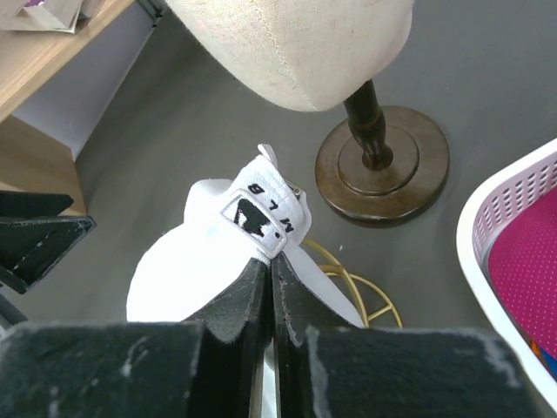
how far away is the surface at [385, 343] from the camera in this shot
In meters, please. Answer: The surface at [385, 343] lies at roughly 0.033 m from the camera.
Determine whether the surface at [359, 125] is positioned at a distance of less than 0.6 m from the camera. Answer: Yes.
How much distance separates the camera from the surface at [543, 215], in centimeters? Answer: In camera coordinates, the surface at [543, 215] has a depth of 29.8 cm.
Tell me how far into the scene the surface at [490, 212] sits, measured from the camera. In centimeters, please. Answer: The distance from the camera to the surface at [490, 212] is 30.2 cm.
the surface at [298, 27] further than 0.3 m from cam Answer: No.
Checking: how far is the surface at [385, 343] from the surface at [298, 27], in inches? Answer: Measured in 3D, the distance from the surface at [385, 343] to the surface at [298, 27] is 4.8 in.
